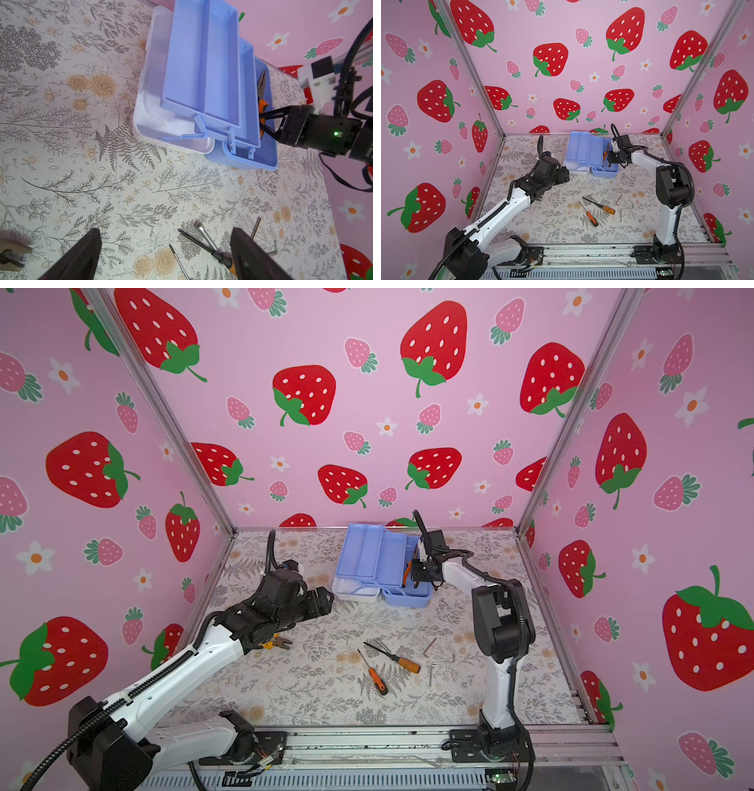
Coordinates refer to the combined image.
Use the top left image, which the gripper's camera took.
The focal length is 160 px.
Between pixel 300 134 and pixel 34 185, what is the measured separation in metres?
0.41

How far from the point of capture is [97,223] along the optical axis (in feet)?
0.73

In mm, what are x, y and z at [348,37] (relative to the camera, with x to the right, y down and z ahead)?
(510, -304, 583)

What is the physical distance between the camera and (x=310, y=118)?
0.28m

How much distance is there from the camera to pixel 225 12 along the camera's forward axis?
1.031ft

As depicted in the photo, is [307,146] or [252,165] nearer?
[307,146]

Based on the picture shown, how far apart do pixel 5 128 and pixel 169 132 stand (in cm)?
25.8

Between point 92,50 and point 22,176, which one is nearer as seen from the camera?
point 22,176

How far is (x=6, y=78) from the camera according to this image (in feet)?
0.67

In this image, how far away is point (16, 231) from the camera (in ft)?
0.56

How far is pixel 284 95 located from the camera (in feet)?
2.03

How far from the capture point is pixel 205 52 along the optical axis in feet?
0.82

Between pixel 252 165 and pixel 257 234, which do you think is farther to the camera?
pixel 257 234

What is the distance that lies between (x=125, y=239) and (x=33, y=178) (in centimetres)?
16.0

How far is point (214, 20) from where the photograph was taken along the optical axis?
307mm

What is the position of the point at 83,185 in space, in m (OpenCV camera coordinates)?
(-0.161, 0.067, 0.224)

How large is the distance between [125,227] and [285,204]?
0.43 metres
